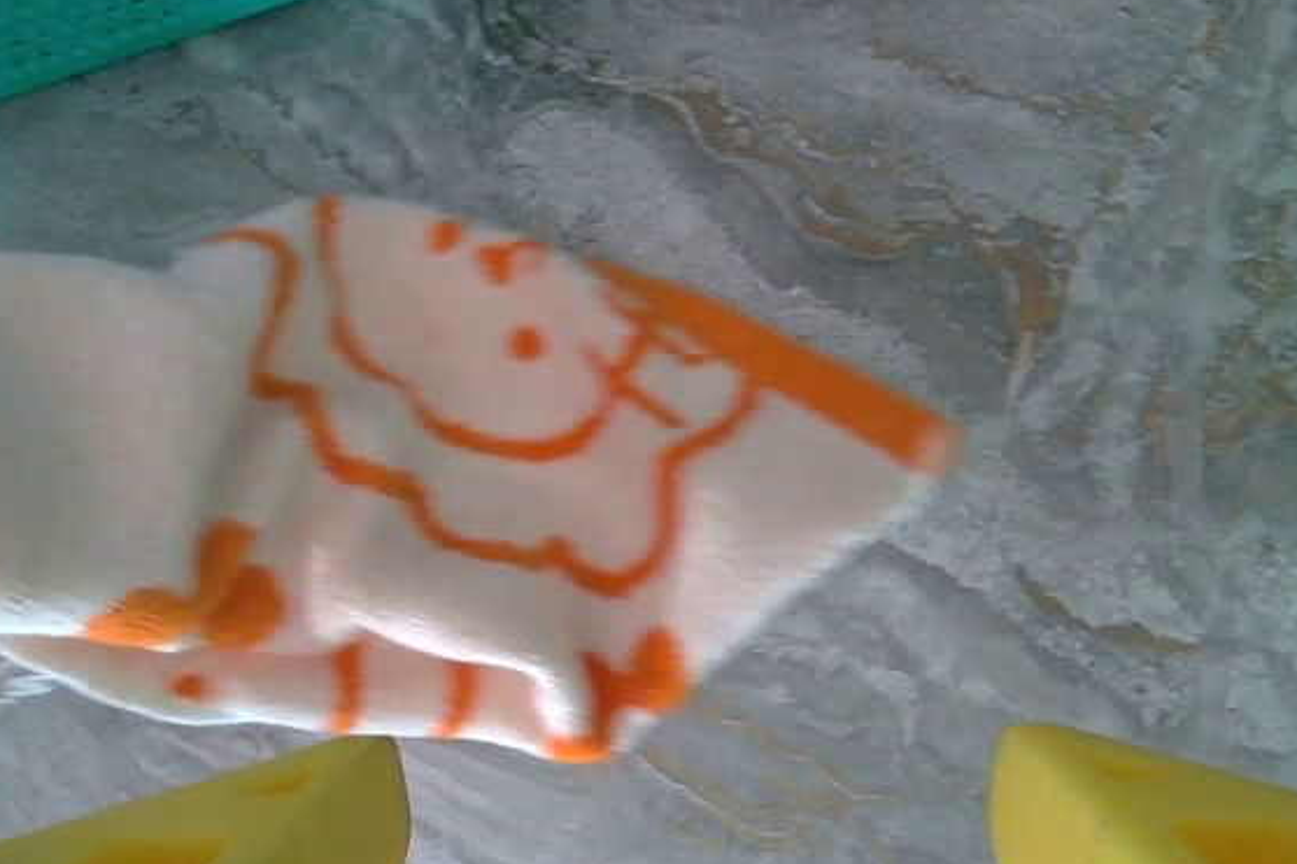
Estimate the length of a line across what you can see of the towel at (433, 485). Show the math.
True span ≈ 13.5 cm
Endpoints: (409, 733), (460, 219)
Span in the image = √((460 − 409)² + (733 − 219)²) = 517 px
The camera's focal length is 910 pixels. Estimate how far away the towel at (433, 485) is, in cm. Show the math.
Depth = focal length × true span / span in the image = 910 × 13.5 / 517 = 23.8 cm
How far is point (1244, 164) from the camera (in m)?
0.211
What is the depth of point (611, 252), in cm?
25.8
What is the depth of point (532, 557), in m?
0.211
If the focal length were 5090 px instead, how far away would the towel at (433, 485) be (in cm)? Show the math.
Depth = focal length × true span / span in the image = 5090 × 13.5 / 517 = 132.9 cm
